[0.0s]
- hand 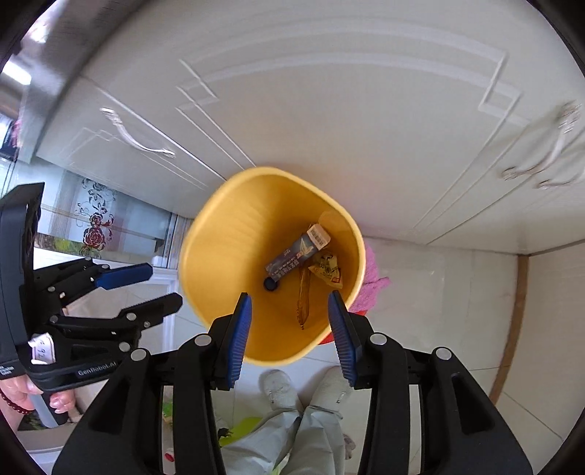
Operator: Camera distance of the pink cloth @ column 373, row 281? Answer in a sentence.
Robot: The photo places the pink cloth @ column 373, row 281 at a depth of 43.5 centimetres.
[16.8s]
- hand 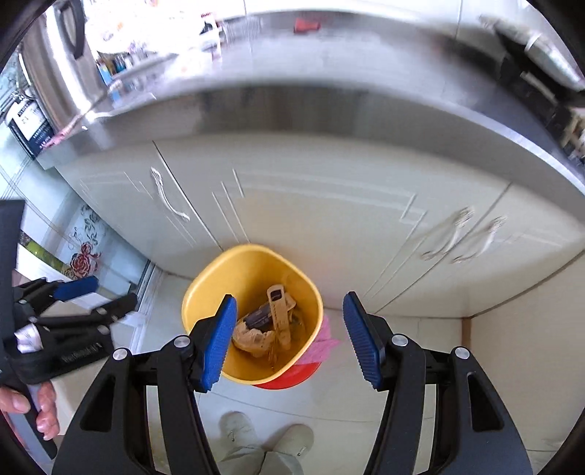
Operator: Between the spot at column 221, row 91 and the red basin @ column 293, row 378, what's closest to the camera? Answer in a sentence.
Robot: Comparing the spot at column 221, row 91 and the red basin @ column 293, row 378, the smaller distance from the camera belongs to the spot at column 221, row 91.
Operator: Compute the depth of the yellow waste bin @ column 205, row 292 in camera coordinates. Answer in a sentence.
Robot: The distance from the camera to the yellow waste bin @ column 205, row 292 is 38.9 centimetres.
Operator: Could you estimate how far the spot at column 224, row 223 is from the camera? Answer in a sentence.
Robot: The spot at column 224, row 223 appears at a camera distance of 37.3 centimetres.
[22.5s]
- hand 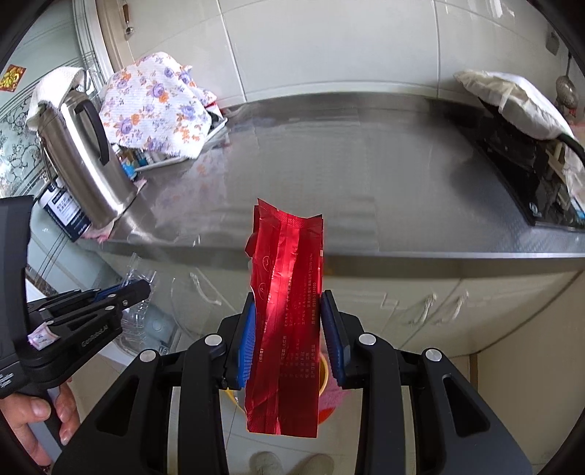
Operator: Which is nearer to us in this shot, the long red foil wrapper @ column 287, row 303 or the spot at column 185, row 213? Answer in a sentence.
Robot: Comparing the long red foil wrapper @ column 287, row 303 and the spot at column 185, row 213, the smaller distance from the camera belongs to the long red foil wrapper @ column 287, row 303.
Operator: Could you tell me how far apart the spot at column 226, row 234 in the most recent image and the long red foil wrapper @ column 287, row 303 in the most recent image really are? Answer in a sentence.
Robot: Measured point to point, the spot at column 226, row 234 in the most recent image and the long red foil wrapper @ column 287, row 303 in the most recent image are 18.2 centimetres apart.
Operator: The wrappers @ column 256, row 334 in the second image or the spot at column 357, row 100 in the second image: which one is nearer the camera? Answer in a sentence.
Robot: Between the spot at column 357, row 100 in the second image and the wrappers @ column 256, row 334 in the second image, the nearer to the camera turns out to be the spot at column 357, row 100 in the second image.
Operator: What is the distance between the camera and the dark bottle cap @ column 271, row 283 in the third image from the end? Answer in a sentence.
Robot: The dark bottle cap @ column 271, row 283 in the third image from the end sits 45.4 centimetres from the camera.
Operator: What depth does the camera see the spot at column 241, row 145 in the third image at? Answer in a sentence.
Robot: The range from the camera to the spot at column 241, row 145 in the third image is 47.1 centimetres.
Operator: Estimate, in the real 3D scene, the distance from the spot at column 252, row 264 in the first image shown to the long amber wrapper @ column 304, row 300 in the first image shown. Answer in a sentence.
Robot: Going straight from the spot at column 252, row 264 in the first image shown to the long amber wrapper @ column 304, row 300 in the first image shown covers 12.0 centimetres.
